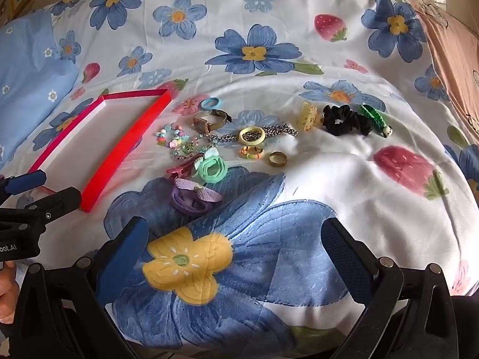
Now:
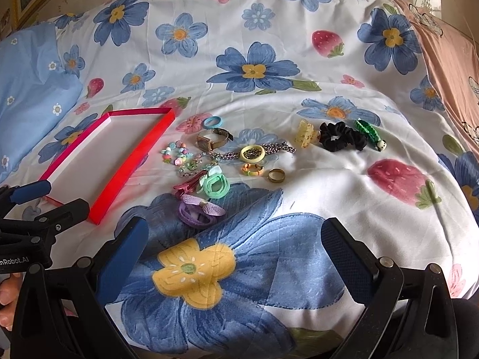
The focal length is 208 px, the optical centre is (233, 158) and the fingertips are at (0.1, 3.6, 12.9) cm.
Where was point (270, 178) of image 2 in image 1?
[271, 161]
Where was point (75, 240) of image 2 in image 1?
[65, 228]
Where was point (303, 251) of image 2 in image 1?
[307, 242]
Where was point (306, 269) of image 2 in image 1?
[310, 263]
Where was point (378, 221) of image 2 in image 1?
[386, 211]
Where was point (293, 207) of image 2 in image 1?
[296, 193]
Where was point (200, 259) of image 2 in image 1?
[193, 250]
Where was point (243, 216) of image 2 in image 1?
[241, 202]
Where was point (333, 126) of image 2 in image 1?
[337, 109]
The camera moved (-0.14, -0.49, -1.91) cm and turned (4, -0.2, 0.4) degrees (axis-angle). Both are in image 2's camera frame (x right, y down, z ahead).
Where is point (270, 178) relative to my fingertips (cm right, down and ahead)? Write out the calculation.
Same point in image 1: (271, 161)
Lens distortion: small
Corrected for the turn = (271, 161) rotated by (-4, 0.2, -0.4) degrees = (272, 175)
Parallax in y = 175 − 178 = -3 px, too small to triangulate
Estimated depth ≈ 26.6 cm
Right of the camera ≈ 4.9 cm
Down from the camera ≈ 2.6 cm
From the fingertips = (right, down, depth) − fingertips = (4.9, 2.6, 26.6) − (0.1, 3.6, 12.9) = (4.8, -1.0, 13.7) cm
If I closed now, would that point be between the fingertips? no
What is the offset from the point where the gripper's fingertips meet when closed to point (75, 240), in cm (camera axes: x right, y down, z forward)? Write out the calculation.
Same point in image 1: (65, 228)
Lens distortion: too large to triangulate
Estimated depth ≈ 20.3 cm
Right of the camera ≈ -21.2 cm
Down from the camera ≈ 11.1 cm
From the fingertips = (right, down, depth) − fingertips = (-21.2, 11.1, 20.3) − (0.1, 3.6, 12.9) = (-21.3, 7.5, 7.4) cm
If I closed now, would that point be between the fingertips? no
